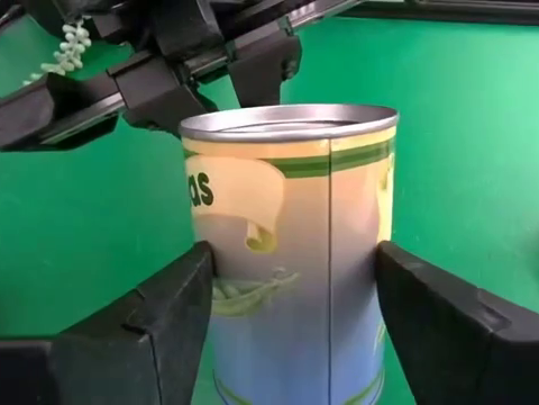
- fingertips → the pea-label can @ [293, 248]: 2.3 cm
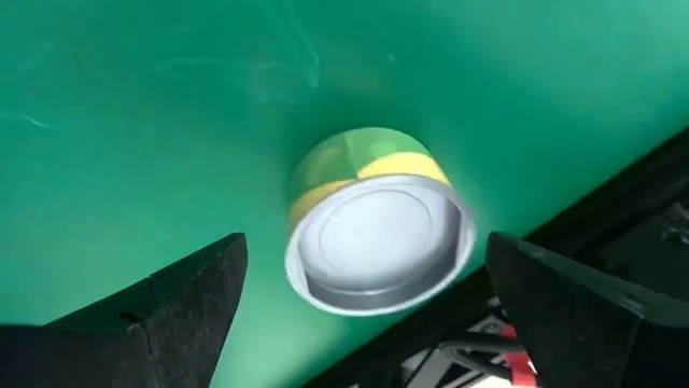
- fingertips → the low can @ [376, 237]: 1.3 cm
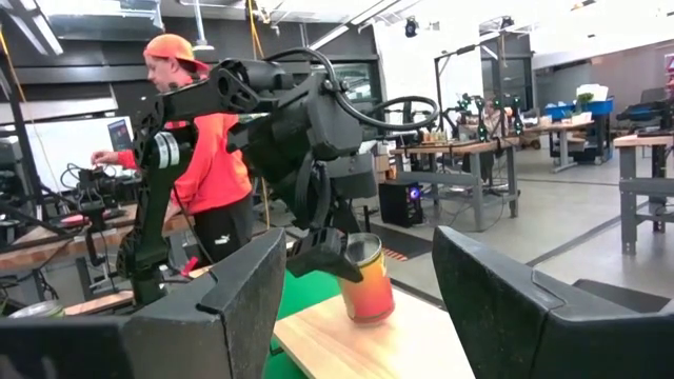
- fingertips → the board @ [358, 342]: 35.0 cm
